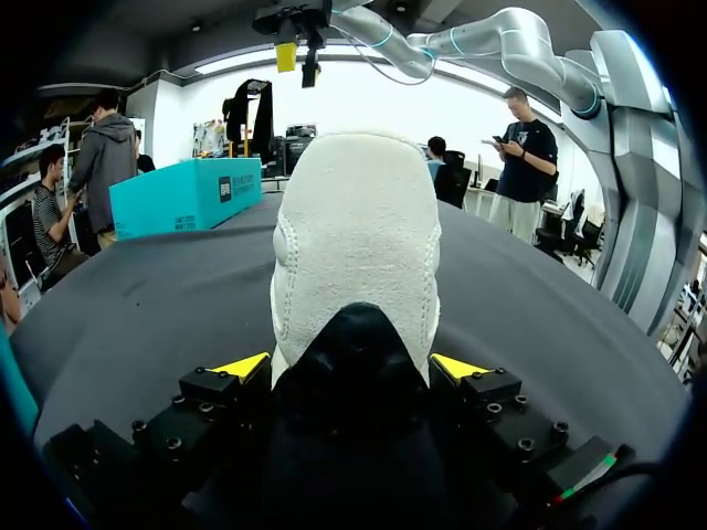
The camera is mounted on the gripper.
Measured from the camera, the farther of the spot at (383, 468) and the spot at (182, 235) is the spot at (182, 235).
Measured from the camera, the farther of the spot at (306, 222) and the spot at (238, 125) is the spot at (238, 125).
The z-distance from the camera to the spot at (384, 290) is 7.8 cm.
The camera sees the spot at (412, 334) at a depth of 8.0 cm.
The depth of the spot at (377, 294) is 7.8 cm.
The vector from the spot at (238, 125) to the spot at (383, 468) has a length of 260.3 cm.
